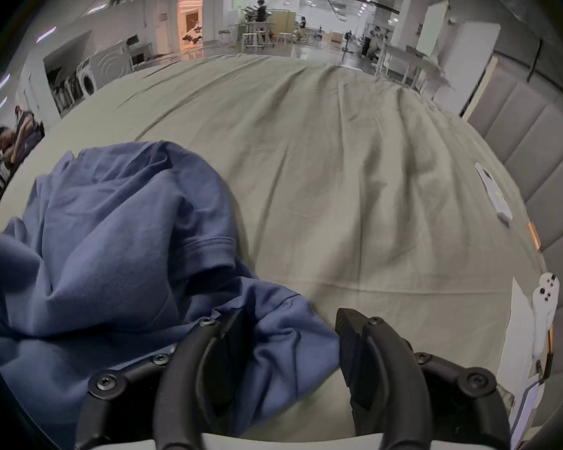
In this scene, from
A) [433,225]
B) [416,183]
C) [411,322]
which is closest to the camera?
[411,322]

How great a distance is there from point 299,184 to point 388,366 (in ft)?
0.449

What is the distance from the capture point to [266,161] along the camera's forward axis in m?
0.166

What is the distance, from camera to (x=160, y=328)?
89 mm

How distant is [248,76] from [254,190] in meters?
0.336

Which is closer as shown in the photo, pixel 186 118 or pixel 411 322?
pixel 411 322

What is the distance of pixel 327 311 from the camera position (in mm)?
103

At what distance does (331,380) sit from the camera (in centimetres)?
8.4

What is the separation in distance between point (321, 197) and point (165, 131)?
0.207 m

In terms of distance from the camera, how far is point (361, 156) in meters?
0.182

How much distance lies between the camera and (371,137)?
0.206m

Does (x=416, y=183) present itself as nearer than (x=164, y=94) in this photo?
Yes

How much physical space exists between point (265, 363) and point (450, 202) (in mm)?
247

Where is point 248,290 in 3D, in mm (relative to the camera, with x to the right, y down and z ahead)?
(-20, 38, 106)

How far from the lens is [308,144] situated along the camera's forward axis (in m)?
0.184

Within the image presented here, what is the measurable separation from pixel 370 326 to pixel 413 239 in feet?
0.324

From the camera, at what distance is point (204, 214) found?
13.0 centimetres

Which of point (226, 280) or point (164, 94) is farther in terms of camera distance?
point (164, 94)

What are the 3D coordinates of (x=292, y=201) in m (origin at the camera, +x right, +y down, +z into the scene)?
(0.008, -0.018, 0.143)

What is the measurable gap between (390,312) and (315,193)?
10.6 centimetres

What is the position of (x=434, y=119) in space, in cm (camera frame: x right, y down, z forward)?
(38.0, -27.2, 32.2)

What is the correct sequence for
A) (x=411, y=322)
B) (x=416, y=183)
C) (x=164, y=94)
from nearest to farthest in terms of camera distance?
(x=411, y=322) → (x=416, y=183) → (x=164, y=94)

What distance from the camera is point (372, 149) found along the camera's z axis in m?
0.192
